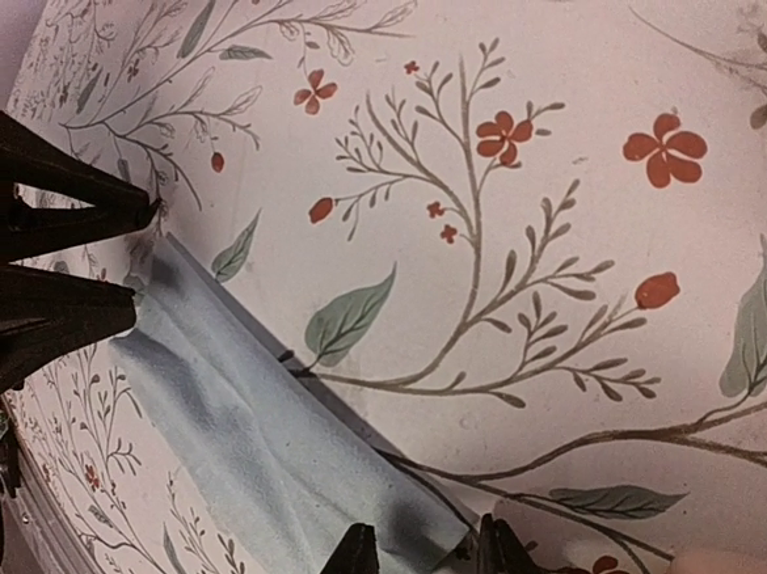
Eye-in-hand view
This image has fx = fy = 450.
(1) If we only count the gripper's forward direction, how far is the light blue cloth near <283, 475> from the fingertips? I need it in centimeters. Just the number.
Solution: 2.4
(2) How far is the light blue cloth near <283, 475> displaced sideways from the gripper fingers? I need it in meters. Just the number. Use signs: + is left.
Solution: 0.040
